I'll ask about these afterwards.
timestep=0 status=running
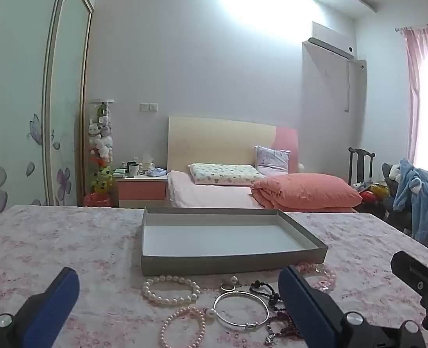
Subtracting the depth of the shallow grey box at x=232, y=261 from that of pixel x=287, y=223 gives 0.19m.
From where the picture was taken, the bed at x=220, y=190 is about 1.94m away.
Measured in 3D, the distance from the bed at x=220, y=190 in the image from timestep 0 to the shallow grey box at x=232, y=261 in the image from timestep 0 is 1.60m.
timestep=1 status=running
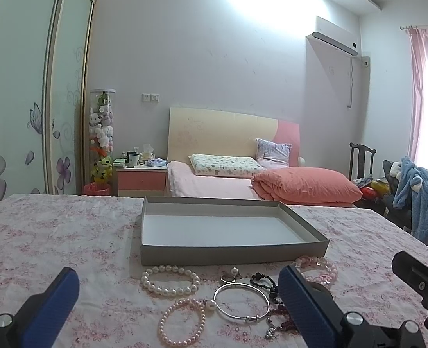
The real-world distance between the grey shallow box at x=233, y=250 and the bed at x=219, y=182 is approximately 1.56m.
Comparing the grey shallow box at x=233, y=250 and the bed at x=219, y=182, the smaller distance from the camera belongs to the grey shallow box.
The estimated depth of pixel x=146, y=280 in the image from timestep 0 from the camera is 0.30m.
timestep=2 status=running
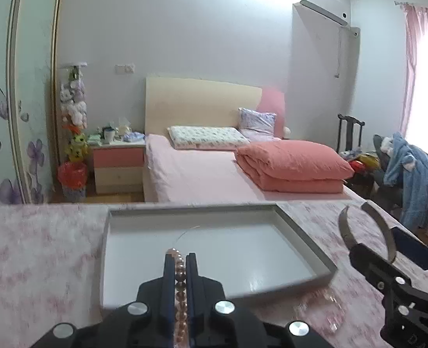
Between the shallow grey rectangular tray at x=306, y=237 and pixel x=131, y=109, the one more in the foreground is the shallow grey rectangular tray at x=306, y=237.
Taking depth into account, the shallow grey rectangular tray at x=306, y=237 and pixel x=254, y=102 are 2.23m apart.
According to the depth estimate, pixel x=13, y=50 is 0.91m from the camera.
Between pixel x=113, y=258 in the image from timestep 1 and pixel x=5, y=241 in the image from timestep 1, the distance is 0.21m.
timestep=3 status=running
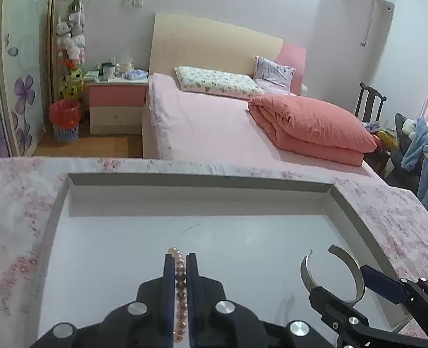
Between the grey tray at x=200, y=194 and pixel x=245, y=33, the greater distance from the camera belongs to pixel x=245, y=33.
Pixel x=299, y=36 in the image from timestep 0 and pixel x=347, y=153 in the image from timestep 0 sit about 1.67m from each other.
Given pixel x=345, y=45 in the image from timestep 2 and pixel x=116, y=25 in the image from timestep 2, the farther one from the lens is pixel x=345, y=45 in the image from timestep 2.
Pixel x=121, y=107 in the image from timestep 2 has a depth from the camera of 2.09m.
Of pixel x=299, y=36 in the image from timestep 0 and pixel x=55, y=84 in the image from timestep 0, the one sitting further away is pixel x=299, y=36 in the image from timestep 0.
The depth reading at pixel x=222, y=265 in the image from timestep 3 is 0.20m.
